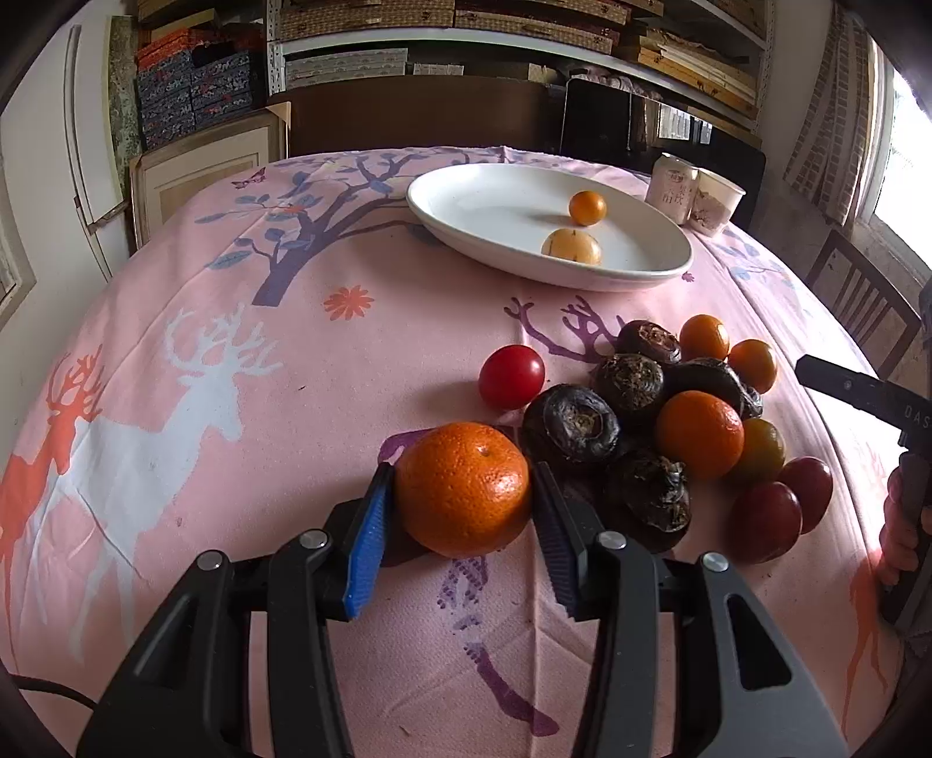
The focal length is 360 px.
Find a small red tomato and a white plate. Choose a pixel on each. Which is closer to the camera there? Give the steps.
Small red tomato: at (512, 372), depth ≈ 15.2 cm
White plate: at (496, 214), depth ≈ 31.2 cm
Depths: 15.2 < 31.2
Closer: small red tomato
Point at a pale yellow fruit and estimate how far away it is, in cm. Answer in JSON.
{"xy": [577, 246], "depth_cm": 20.4}
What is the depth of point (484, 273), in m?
0.241
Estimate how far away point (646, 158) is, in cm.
189.0
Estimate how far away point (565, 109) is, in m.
0.825
